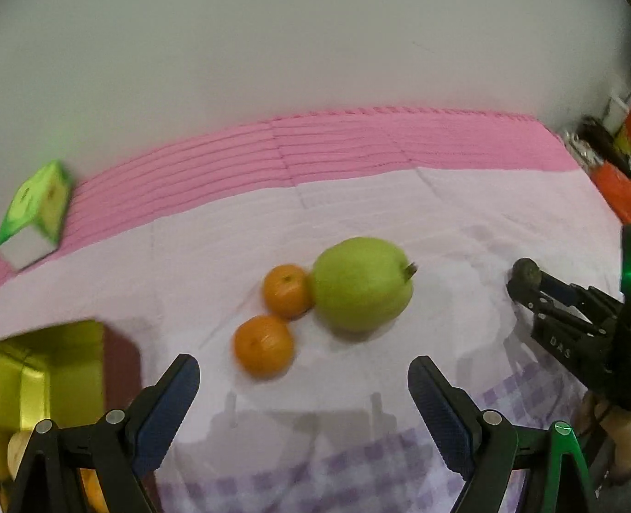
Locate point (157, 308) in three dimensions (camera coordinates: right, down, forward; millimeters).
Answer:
(-129, 41, 203)

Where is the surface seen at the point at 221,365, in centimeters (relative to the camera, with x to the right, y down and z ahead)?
(-6.6, 7.6, 18.1)

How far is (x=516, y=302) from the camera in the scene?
0.212 meters

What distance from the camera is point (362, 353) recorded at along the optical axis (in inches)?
7.48

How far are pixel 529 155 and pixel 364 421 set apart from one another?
1.620 feet

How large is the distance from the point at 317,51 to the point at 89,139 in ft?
1.056

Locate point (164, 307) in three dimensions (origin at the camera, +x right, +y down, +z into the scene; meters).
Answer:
(-0.122, 0.040, 0.204)

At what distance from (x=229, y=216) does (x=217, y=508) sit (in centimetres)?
24.5

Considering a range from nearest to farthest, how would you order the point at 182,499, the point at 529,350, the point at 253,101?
1. the point at 182,499
2. the point at 529,350
3. the point at 253,101

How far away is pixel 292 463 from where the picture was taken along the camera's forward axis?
14.5 cm

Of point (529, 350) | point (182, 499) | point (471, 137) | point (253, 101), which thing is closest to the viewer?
point (182, 499)

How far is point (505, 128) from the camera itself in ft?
1.301

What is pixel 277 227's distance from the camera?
0.252 meters

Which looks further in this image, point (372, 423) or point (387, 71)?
point (387, 71)

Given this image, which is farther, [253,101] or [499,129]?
[499,129]

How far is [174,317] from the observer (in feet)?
0.654

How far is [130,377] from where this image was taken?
0.151 m

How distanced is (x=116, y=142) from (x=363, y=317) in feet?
1.237

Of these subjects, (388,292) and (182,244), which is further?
(182,244)

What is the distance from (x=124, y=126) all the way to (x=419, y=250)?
381 mm

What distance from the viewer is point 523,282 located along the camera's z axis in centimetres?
20.0

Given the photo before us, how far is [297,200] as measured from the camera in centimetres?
27.2
